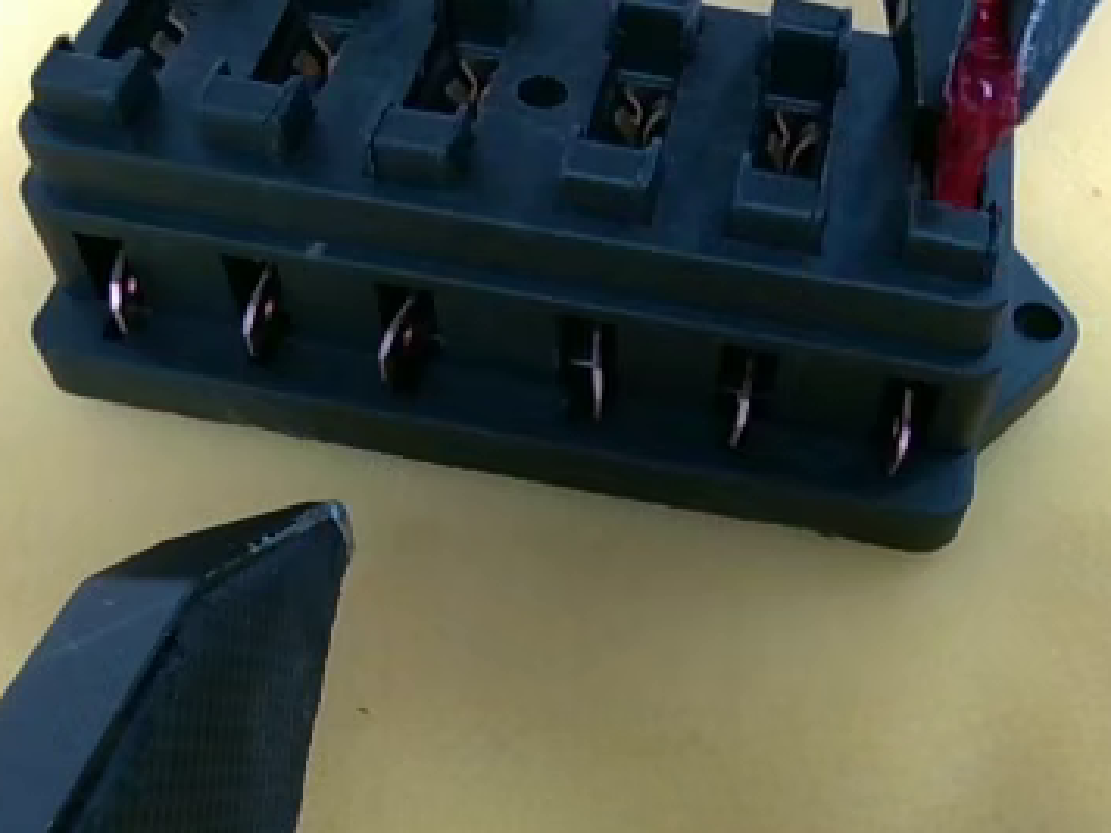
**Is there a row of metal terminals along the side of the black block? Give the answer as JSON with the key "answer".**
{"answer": "yes"}

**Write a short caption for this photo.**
Gripper at a black fuse block

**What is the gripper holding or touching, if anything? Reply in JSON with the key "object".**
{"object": "red fuse"}

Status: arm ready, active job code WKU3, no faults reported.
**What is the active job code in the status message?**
The active job code is WKU3.

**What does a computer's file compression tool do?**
It makes files take up less storage space by encoding their data more efficiently.

